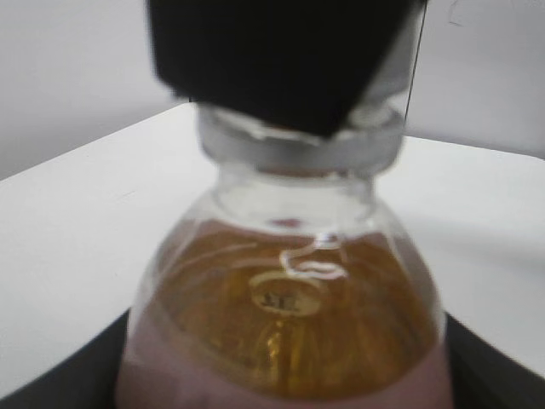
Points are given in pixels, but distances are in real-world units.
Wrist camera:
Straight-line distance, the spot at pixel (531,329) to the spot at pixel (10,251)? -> A straight line from the spot at pixel (531,329) to the spot at pixel (10,251) would be 33.3 centimetres long.
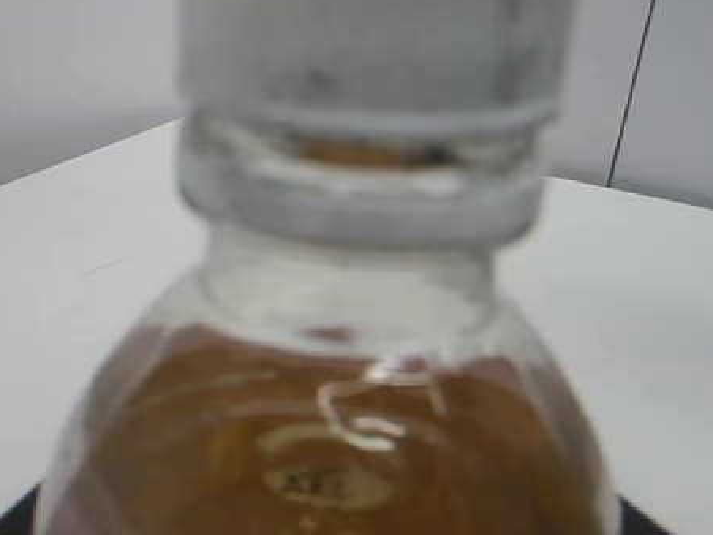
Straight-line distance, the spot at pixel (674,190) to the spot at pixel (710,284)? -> A straight line from the spot at pixel (674,190) to the spot at pixel (710,284) would be 14.6 centimetres long.
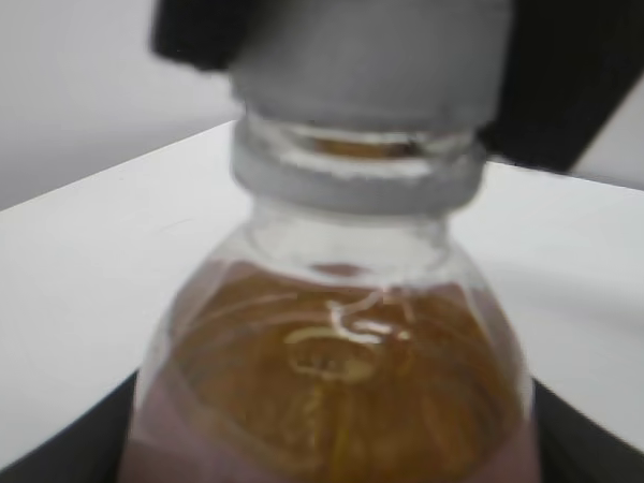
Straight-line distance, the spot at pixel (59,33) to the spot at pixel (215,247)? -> A straight line from the spot at pixel (59,33) to the spot at pixel (215,247) would be 28.3 centimetres long.
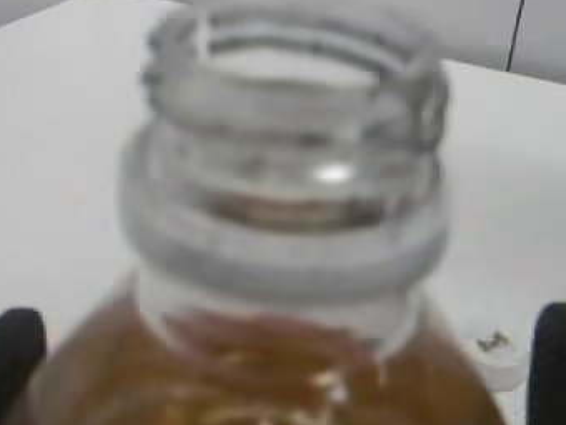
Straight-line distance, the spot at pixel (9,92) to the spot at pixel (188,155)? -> A straight line from the spot at pixel (9,92) to the spot at pixel (188,155) would be 14.5 centimetres long.
